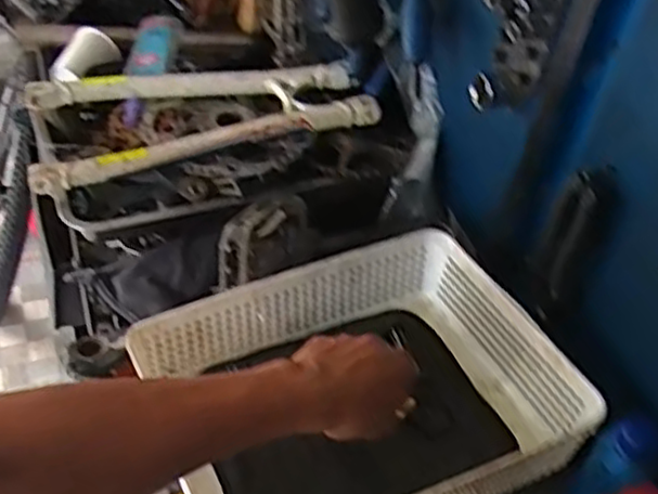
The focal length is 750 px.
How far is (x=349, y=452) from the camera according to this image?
0.631 metres

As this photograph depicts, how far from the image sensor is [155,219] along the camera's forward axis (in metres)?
0.770

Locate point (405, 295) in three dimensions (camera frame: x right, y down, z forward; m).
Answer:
(0.077, 0.050, 0.771)

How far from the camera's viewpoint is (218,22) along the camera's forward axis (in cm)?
127.0

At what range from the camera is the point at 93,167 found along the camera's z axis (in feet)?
2.481

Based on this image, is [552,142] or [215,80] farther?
[215,80]

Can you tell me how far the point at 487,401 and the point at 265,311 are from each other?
0.220 m

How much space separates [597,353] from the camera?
25.68 inches

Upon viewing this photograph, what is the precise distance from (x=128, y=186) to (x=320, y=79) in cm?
26.0

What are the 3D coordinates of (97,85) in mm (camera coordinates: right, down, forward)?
(-265, -184, 850)

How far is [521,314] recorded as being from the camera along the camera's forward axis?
2.211 feet

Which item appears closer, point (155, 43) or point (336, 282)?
point (336, 282)

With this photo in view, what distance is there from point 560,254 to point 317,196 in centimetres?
26.9

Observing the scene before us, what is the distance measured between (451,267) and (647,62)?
0.248m

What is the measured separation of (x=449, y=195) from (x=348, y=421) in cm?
38.9

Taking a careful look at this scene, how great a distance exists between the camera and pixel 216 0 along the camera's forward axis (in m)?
1.214

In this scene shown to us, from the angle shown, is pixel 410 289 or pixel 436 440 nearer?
pixel 436 440

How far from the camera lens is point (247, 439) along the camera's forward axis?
0.488 meters

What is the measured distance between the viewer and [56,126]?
89.0cm

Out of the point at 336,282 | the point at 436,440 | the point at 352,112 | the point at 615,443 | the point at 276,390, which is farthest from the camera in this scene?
the point at 352,112

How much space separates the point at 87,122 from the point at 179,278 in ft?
0.902

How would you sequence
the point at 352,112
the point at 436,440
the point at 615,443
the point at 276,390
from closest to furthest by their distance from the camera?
the point at 276,390 → the point at 615,443 → the point at 436,440 → the point at 352,112

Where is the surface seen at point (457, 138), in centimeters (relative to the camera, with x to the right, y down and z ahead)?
(14.1, -11.9, 85.3)
